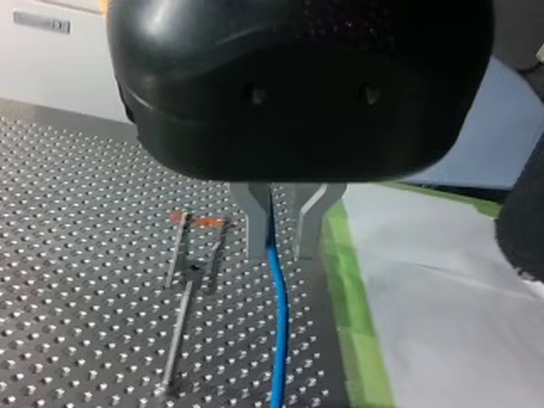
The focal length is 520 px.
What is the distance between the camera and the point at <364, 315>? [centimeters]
approximately 53.4 centimeters
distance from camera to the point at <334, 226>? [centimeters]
approximately 66.8 centimeters
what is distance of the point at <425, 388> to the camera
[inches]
approximately 18.7 inches
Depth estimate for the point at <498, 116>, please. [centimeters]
approximately 103.7 centimeters
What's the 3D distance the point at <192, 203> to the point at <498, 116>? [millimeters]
approximately 694 millimeters
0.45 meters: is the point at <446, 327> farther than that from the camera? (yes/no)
yes
